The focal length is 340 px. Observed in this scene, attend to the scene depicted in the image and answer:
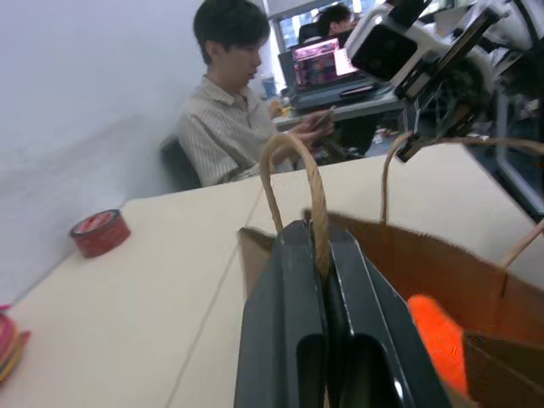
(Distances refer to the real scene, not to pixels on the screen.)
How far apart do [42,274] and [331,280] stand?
789mm

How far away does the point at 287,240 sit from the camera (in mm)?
77

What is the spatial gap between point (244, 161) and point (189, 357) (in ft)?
2.177

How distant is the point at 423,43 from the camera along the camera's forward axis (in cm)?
26.1

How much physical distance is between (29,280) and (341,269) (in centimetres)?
77.9

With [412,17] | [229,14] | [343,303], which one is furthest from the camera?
[229,14]

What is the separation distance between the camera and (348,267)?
0.070 m

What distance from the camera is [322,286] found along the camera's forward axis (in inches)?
2.83

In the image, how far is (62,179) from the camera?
2.399 ft

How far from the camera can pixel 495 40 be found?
26.4cm

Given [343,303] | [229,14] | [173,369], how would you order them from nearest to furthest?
[343,303], [173,369], [229,14]

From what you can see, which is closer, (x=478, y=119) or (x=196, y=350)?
(x=478, y=119)

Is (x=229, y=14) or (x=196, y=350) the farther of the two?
(x=229, y=14)

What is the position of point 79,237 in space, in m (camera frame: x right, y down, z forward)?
(-0.380, 0.064, 0.655)

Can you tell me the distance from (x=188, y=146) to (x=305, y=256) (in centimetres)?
91.8

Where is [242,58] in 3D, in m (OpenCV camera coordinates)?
(-0.082, -0.399, 0.909)

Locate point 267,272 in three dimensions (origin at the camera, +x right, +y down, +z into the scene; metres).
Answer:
(-0.001, 0.014, 0.070)

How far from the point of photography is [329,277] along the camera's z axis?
0.232 feet

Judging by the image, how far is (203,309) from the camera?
0.449 meters

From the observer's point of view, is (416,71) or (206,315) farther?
(206,315)

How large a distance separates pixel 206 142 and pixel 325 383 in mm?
905

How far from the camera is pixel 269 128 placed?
107.3 cm

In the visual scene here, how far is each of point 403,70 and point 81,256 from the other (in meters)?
0.690
